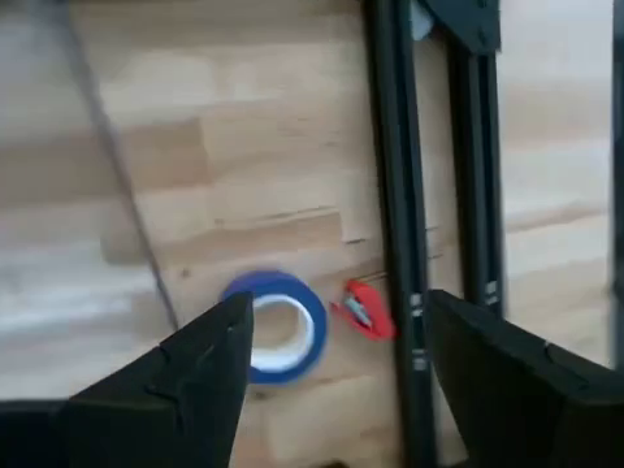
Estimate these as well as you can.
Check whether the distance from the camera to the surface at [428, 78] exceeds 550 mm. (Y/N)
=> N
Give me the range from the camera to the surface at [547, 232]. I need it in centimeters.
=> 29.7 cm
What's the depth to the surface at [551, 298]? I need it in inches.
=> 12.0 in
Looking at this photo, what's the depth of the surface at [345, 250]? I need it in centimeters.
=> 25.8 cm
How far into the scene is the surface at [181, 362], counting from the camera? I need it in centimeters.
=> 6.7 cm
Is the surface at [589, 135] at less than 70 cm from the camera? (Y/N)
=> Y
